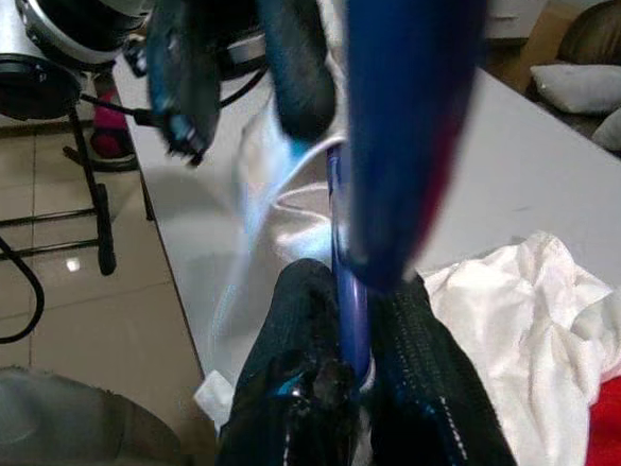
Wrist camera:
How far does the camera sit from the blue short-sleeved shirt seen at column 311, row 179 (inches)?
I don't see the blue short-sleeved shirt anywhere in the frame.
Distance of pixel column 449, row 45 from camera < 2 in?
No.
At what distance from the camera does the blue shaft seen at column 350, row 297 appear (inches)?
That's 2.9 in.
